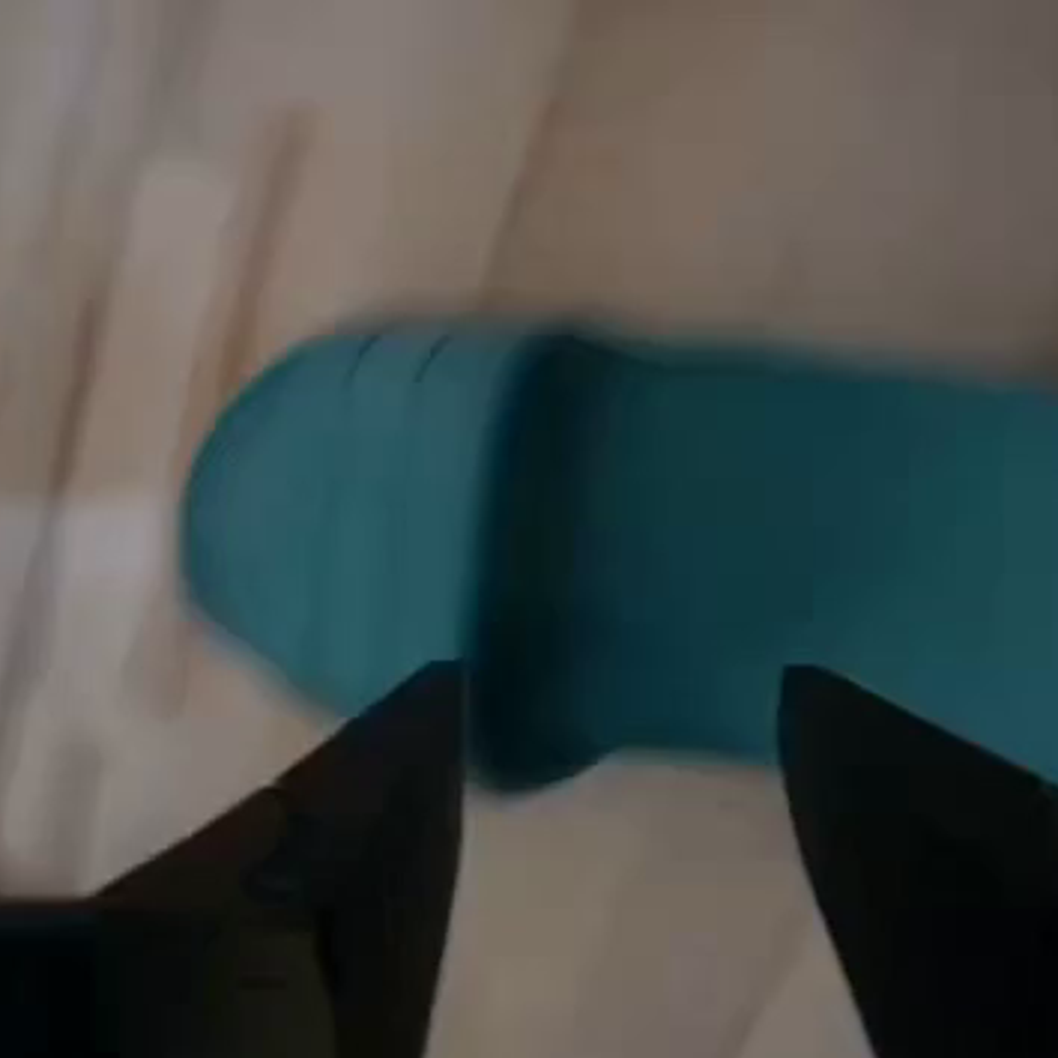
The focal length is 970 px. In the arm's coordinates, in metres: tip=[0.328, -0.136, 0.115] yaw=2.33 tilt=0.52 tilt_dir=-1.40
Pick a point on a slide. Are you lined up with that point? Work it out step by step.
Slide: at (919, 569)
Going straight down, the gripper lands at: (796, 605)
Error right in the image ≈ 0.024 m
Error up in the image ≈ 0.009 m
Image right, in the arm's axes = (cos(yaw), sin(yaw)) = (cos(2.33), sin(2.33)) = (-0.688, 0.725)
Image up, in the arm's axes = (-sin(yaw), cos(yaw)) = (-0.725, -0.688)
Move = error right · image right + error up · image up = 0.024 · (-0.688, 0.725) + 0.009 · (-0.725, -0.688) = (-0.023, 0.011) m
New position = tip + move = (0.328, -0.136) + (-0.023, 0.011) = (0.305, -0.125) m
Distance to move = √((-0.023)² + 0.011²) = 0.025 m
Lined up (within 0.02 m)? 0.025 ≥ 0.02, so no
